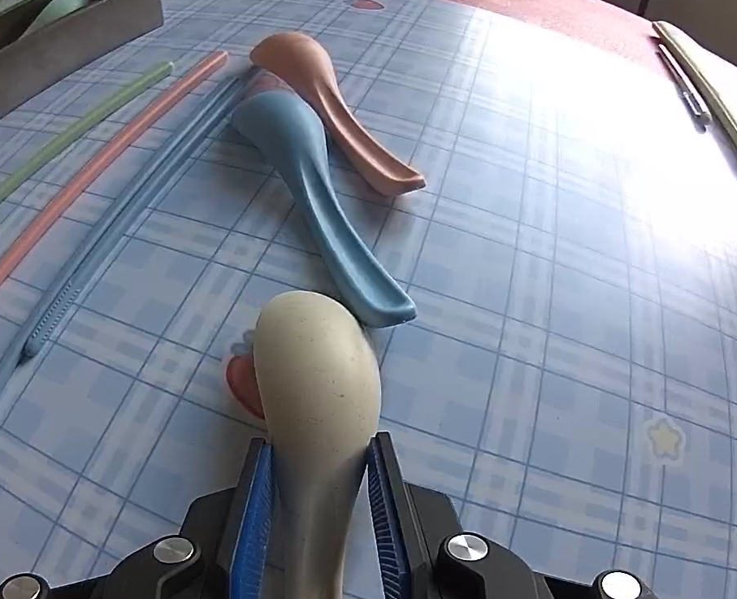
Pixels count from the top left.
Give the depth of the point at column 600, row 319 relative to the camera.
17.4 centimeters
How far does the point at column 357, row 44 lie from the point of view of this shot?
28.8 centimeters
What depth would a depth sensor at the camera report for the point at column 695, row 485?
13.7 centimeters
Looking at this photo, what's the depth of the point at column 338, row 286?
16.7 centimeters
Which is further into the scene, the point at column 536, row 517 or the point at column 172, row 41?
the point at column 172, row 41
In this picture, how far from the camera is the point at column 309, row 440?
11.6 centimeters
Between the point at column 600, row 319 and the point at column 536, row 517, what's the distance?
8.1 centimeters
